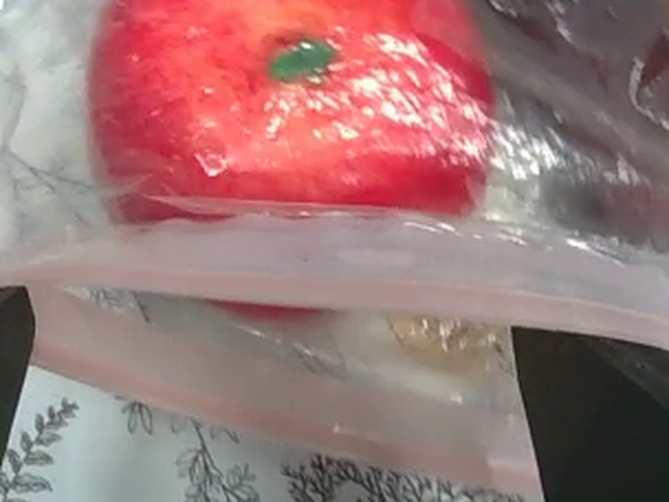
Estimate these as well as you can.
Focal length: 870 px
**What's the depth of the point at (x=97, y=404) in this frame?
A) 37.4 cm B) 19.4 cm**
B)

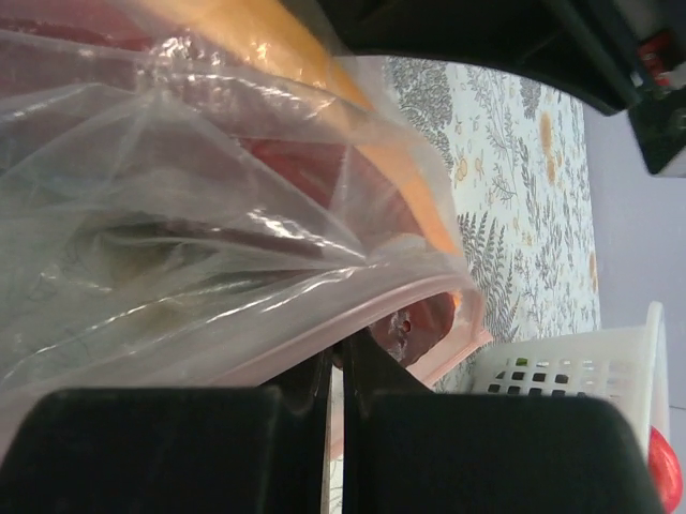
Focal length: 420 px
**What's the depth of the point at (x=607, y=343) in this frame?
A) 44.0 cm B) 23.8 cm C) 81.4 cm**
B)

